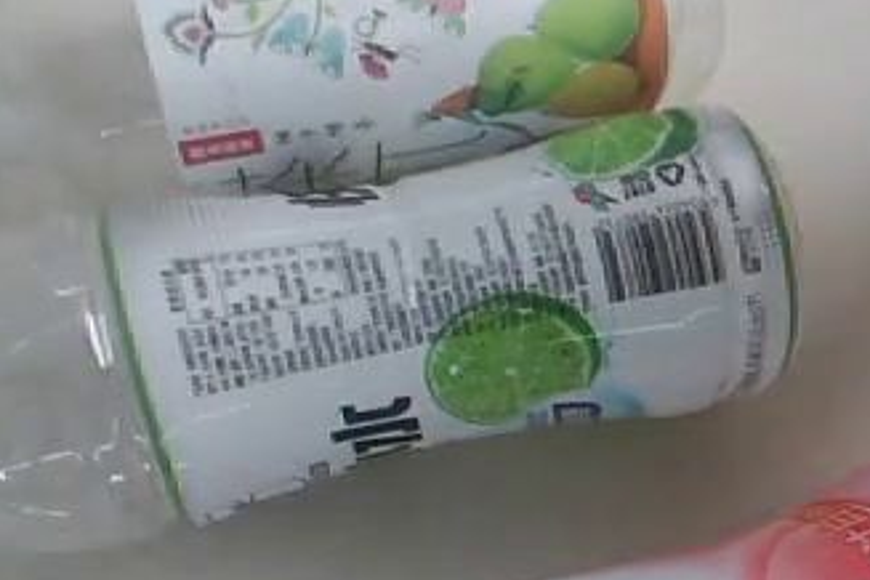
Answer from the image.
- Measure longest side of the barcode. Give it in m. Leave out the unit.
= 0.025
- Distance of the barcode from the lens, in m? Leave out the unit.
= 0.274
- Estimate the barcode's real width, not how big it looks in the image. Give it in m. Leave out the unit.
= 0.016
